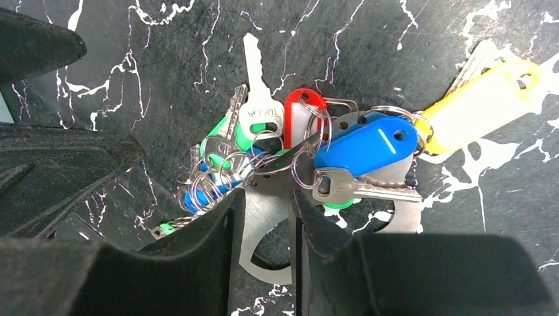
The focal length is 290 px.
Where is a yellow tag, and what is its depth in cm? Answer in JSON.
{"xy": [490, 102], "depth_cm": 11.2}
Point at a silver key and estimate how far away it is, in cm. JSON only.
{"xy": [220, 144], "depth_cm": 16.4}
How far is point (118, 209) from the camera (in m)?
0.237
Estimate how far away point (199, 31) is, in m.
0.150
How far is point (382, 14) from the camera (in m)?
0.118
